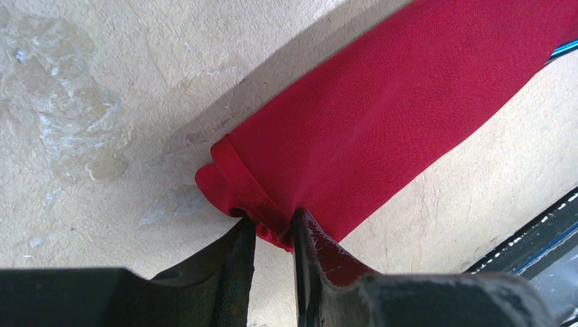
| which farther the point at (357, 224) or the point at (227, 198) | the point at (357, 224) |
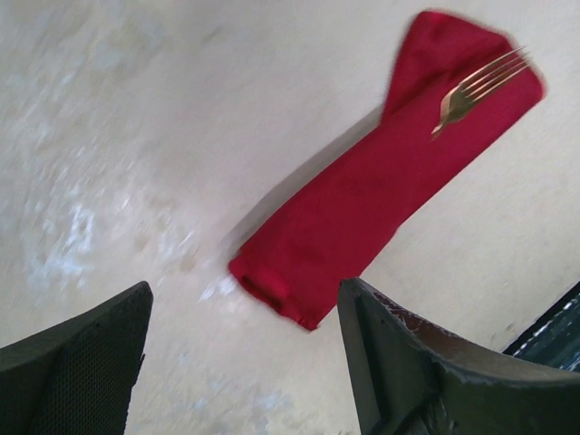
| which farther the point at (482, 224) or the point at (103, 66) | the point at (482, 224) |
